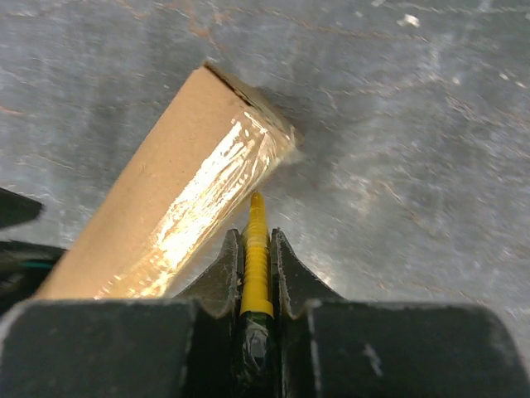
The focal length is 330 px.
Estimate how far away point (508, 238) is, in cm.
20.7
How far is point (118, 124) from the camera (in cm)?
24.7
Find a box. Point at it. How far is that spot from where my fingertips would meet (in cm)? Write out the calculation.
Where the fingertips would meet: at (258, 239), depth ≈ 14.9 cm
Box: at (219, 138), depth ≈ 13.4 cm
Ahead = object depth - fingertip depth = 13.4 - 14.9 = -1.5 cm
Right of the fingertips ≈ -1.6 cm
Down from the fingertips ≈ -4.3 cm
Distance = √(ahead² + right² + down²) = √((-1.5)² + (-1.6)² + (-4.3)²) = 4.8 cm
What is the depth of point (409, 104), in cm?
20.4
